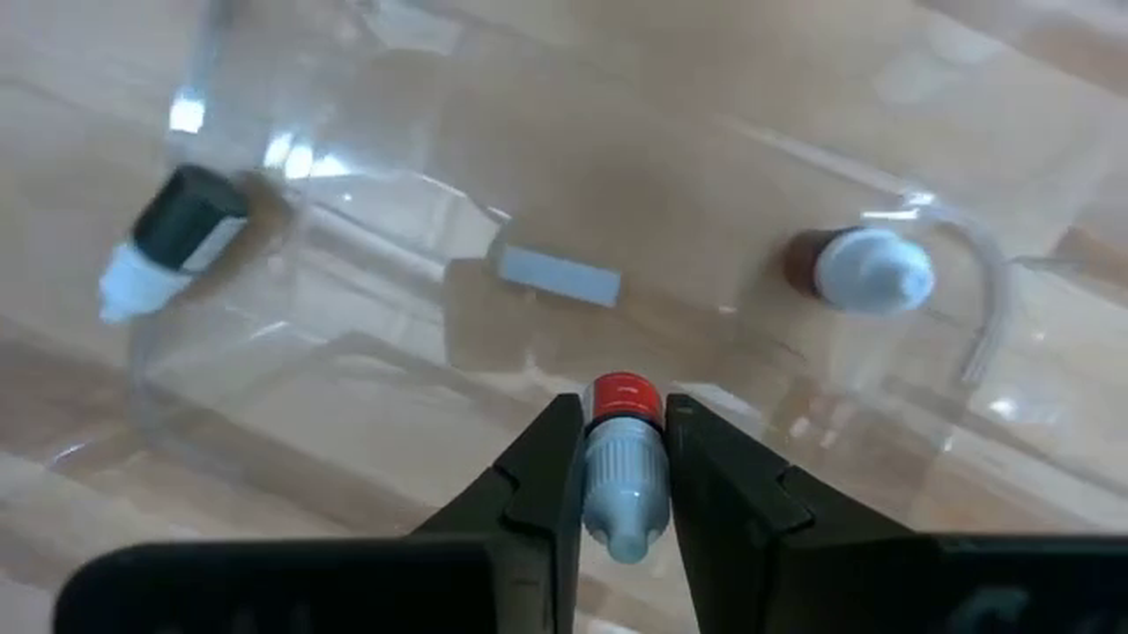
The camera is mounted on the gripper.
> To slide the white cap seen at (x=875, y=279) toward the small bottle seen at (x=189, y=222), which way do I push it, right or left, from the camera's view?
left
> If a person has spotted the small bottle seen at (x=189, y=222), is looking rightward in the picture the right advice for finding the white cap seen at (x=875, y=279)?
yes
